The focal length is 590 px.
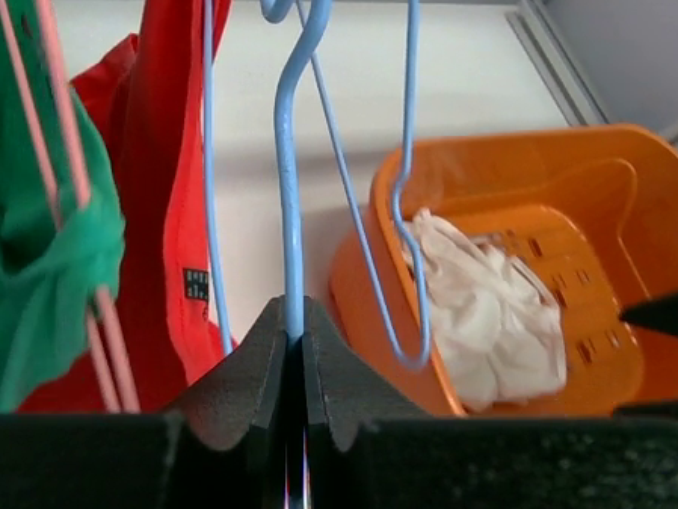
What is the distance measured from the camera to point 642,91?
0.854 metres

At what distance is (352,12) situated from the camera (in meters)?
0.796

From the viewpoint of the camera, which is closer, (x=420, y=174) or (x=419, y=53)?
(x=420, y=174)

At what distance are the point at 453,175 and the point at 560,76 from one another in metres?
0.416

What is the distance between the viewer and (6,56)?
32.7 cm

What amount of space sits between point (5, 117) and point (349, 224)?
14.51 inches

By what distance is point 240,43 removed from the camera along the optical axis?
0.695 m

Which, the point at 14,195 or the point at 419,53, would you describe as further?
the point at 419,53

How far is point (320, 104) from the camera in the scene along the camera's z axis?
2.301ft

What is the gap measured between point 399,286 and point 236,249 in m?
0.205

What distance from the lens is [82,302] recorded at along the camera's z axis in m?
0.197

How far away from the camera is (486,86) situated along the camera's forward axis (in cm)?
83.3

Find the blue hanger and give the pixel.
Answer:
(292, 172)

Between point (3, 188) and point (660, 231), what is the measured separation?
63.4cm

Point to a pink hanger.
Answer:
(73, 145)

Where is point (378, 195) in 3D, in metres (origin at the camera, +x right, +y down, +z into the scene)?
(0.029, -0.045, 0.455)

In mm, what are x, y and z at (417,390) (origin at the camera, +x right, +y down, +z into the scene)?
(57, 100, 443)

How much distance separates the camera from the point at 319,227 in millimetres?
628

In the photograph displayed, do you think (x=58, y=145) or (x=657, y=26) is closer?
(x=58, y=145)
